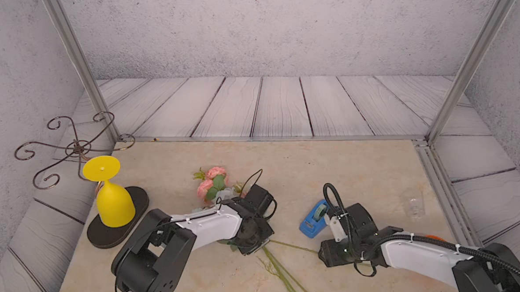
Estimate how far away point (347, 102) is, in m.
1.16
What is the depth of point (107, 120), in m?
1.18
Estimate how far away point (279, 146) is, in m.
1.22
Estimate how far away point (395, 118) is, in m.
1.22
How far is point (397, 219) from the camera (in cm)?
101.6
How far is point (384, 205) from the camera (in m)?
1.05
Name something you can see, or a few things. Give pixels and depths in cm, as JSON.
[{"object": "wrought iron scroll stand", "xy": [78, 148], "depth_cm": 77.4}, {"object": "yellow plastic goblet", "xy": [114, 205], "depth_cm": 77.0}]
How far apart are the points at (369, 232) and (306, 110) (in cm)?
56.9
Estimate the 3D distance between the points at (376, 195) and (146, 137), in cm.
85.7
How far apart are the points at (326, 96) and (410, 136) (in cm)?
39.2
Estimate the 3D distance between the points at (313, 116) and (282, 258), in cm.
53.4
